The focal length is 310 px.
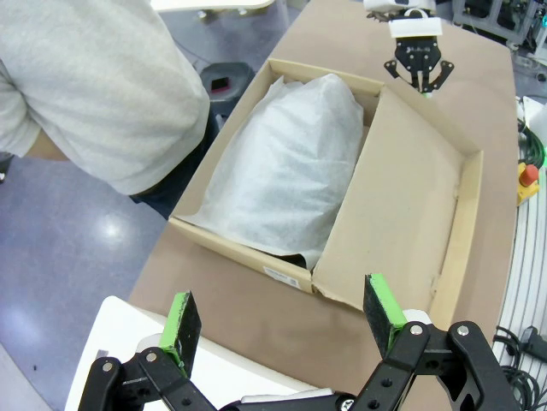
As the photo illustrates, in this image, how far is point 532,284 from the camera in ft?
1.62

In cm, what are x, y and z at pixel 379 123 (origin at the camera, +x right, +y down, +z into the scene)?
(15.3, -12.5, 42.2)

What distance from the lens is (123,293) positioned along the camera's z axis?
153.4cm

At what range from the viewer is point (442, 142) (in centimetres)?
48.3

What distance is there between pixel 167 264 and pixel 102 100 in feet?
1.03

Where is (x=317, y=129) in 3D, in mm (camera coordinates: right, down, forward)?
(63, -116, 437)

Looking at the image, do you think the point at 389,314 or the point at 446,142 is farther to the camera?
the point at 446,142

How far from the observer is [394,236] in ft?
1.30

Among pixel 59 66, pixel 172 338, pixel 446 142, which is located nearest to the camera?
pixel 172 338

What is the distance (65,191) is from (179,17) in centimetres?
176.8

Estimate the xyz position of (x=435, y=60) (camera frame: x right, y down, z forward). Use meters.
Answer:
(0.271, -0.251, 0.432)

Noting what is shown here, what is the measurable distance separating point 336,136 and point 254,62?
169.8cm

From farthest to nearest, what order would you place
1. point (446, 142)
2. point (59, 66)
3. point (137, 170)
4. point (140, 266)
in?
point (140, 266) > point (137, 170) > point (446, 142) > point (59, 66)

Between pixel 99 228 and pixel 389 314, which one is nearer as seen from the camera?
pixel 389 314

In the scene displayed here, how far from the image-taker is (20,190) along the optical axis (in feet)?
6.62

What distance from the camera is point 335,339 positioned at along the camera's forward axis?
429 mm

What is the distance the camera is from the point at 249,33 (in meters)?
2.05

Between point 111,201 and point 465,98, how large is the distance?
1896 millimetres

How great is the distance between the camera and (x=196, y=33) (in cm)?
216.2

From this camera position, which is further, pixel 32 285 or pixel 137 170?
pixel 32 285

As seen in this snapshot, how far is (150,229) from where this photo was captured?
5.414ft

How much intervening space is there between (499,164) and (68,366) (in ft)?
7.14

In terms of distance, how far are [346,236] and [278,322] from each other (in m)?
0.18
